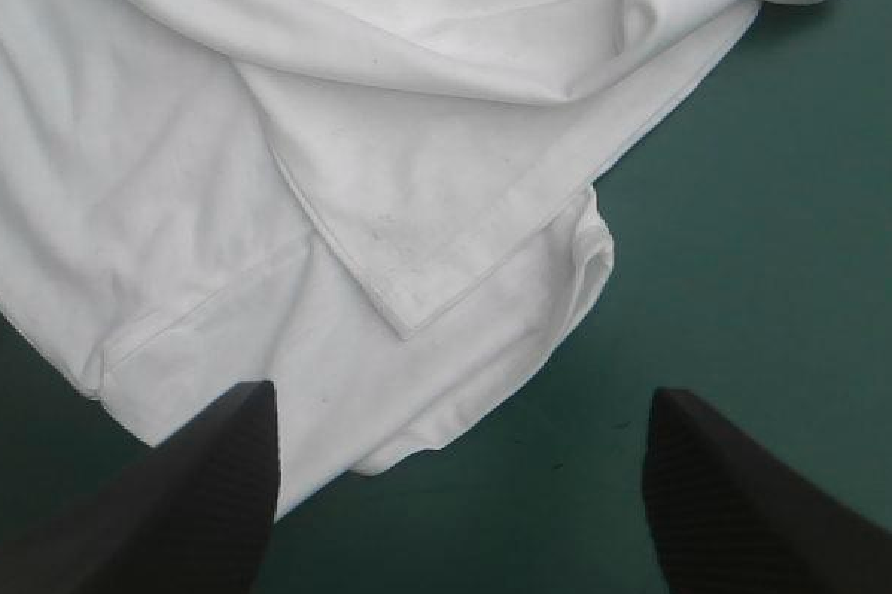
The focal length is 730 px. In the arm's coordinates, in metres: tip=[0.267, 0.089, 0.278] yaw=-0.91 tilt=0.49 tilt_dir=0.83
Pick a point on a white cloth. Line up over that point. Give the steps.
White cloth: at (295, 152)
Going straight down, the gripper lands at: (494, 375)
Error right in the image ≈ -0.091 m
Error up in the image ≈ 0.098 m
Image right, in the arm's axes = (cos(yaw), sin(yaw)) = (cos(-0.91), sin(-0.91)) = (0.614, -0.790)
Image up, in the arm's axes = (-sin(yaw), cos(yaw)) = (0.790, 0.614)
Move = error right × image right + error up × image up = -0.091 × (0.614, -0.790) + 0.098 × (0.790, 0.614) = (0.022, 0.132) m
Target = tip + move = (0.267, 0.089) + (0.022, 0.132) = (0.289, 0.221) m
Length of the move = √(0.022² + 0.132²) = 0.134 m
Lined up already (within 0.02 m)? 0.134 ≥ 0.02, so no
